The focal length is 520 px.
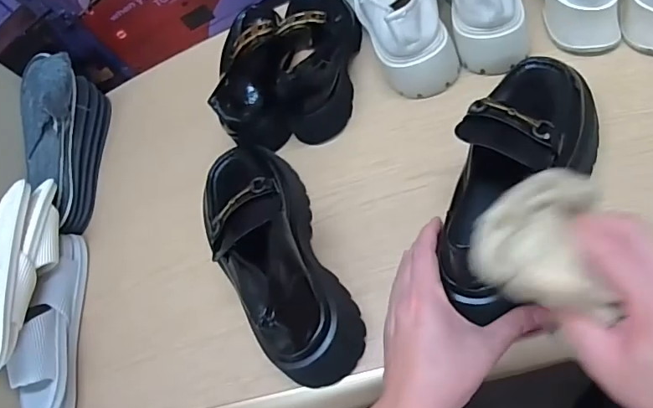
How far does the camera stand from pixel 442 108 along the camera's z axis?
0.540 m

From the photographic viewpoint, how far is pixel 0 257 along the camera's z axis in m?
0.553

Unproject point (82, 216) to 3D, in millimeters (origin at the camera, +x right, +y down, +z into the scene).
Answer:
(-353, -3, 689)

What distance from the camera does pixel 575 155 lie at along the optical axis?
1.345ft

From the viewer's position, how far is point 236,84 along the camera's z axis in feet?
1.832

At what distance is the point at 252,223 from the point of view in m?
0.453

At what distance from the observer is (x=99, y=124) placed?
752 millimetres

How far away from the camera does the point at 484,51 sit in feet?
1.714

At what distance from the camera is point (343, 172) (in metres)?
0.553

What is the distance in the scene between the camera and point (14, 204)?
0.598 meters
